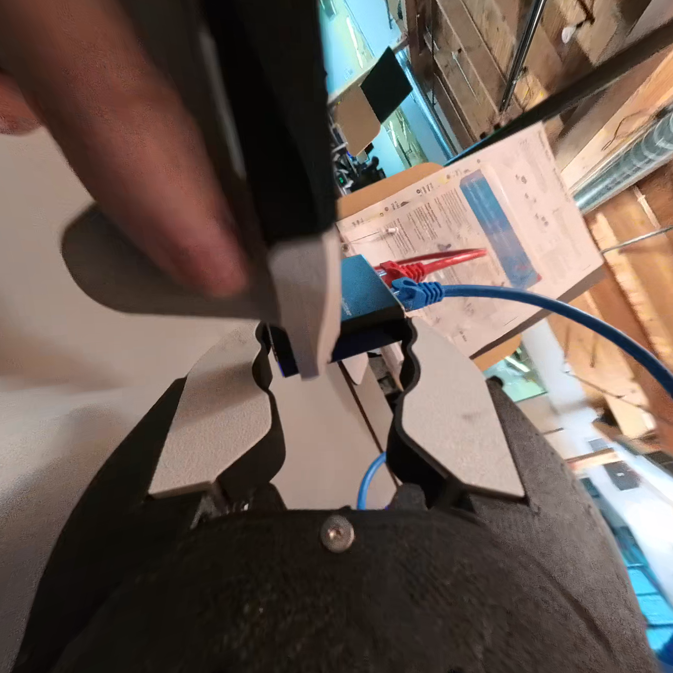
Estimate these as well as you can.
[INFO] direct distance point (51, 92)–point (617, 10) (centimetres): 457.6
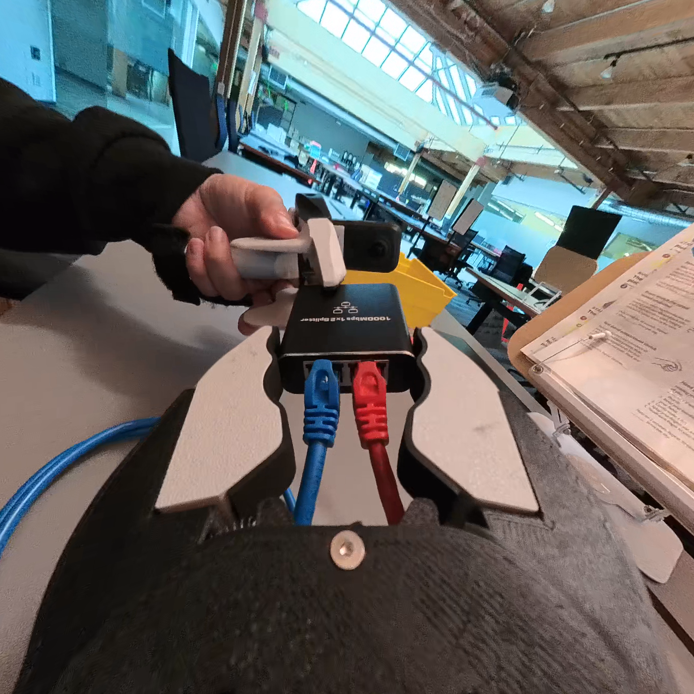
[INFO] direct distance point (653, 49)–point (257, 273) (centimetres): 580.6
